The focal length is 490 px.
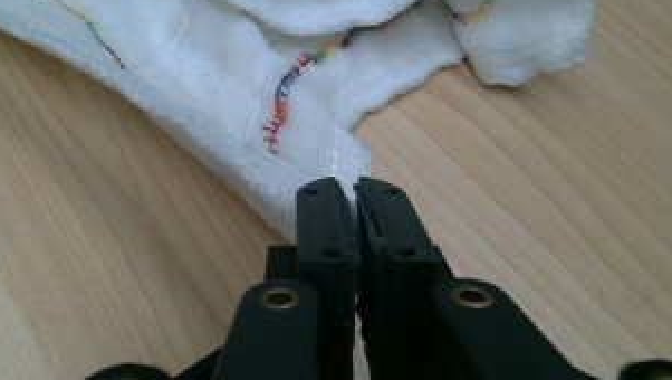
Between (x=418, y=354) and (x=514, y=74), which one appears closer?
(x=418, y=354)

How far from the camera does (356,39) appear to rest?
0.581 feet

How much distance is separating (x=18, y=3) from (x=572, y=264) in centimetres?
19.5

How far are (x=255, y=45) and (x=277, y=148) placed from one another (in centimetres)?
4.3

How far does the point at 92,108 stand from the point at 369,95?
9.1 centimetres

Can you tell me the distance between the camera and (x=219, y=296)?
129mm

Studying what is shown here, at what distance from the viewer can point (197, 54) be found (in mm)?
162

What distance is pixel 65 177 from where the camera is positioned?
13.4cm

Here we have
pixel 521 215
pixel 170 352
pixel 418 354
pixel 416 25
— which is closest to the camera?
pixel 418 354

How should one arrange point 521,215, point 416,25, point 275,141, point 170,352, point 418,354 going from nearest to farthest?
1. point 418,354
2. point 170,352
3. point 275,141
4. point 521,215
5. point 416,25

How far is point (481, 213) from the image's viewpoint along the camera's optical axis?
0.162 m

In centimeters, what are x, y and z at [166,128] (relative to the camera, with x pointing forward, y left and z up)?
(12.5, 4.5, 1.6)

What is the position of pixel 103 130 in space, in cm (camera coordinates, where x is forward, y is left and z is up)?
(14.3, 7.1, 1.8)

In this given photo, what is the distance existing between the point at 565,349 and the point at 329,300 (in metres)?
0.104

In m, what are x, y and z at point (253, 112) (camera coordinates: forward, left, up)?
(0.150, 0.026, 0.024)

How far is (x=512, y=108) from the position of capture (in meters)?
0.188

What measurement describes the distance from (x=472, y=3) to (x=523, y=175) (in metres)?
0.066

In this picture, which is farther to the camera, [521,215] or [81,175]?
[521,215]

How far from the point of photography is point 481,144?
17.6 centimetres

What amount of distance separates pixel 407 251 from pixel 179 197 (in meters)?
0.084

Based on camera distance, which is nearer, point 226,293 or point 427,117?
point 226,293

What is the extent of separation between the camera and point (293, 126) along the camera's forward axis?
148 mm

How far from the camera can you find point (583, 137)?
19.0cm
